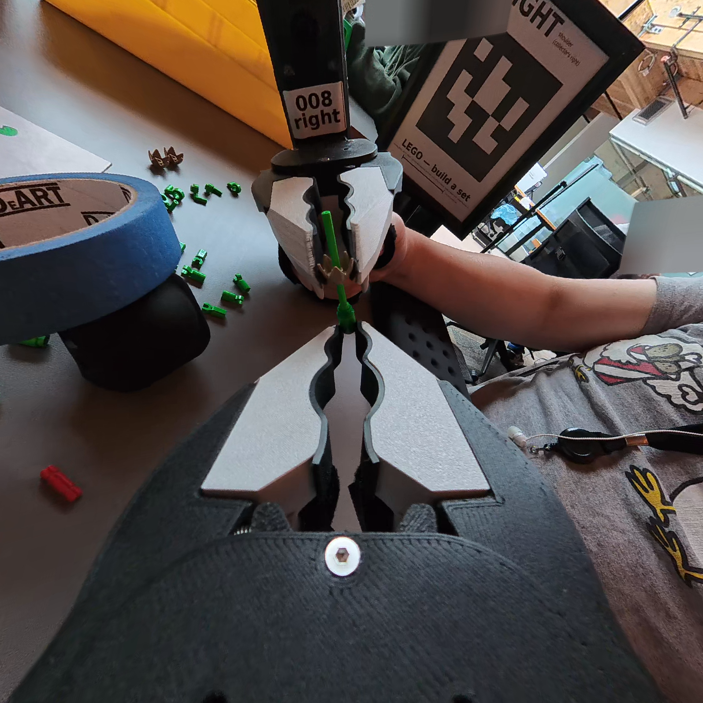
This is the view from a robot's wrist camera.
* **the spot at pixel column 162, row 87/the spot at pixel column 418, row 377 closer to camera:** The spot at pixel column 418, row 377.
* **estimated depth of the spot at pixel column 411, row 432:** 8 cm.
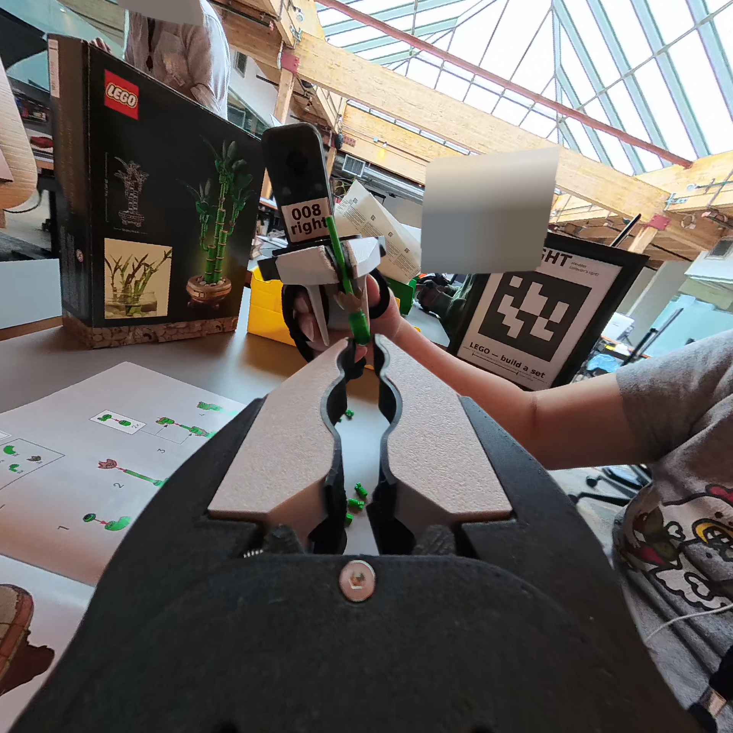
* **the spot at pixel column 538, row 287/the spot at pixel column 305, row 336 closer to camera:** The spot at pixel column 305, row 336.
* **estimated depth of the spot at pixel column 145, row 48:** 100 cm.
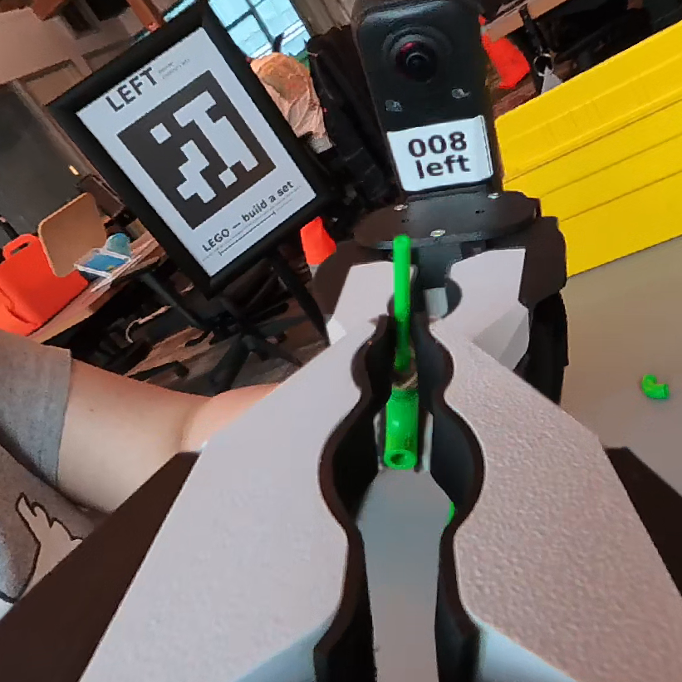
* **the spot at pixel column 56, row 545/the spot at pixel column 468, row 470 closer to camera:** The spot at pixel column 468, row 470.
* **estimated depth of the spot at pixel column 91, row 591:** 8 cm.
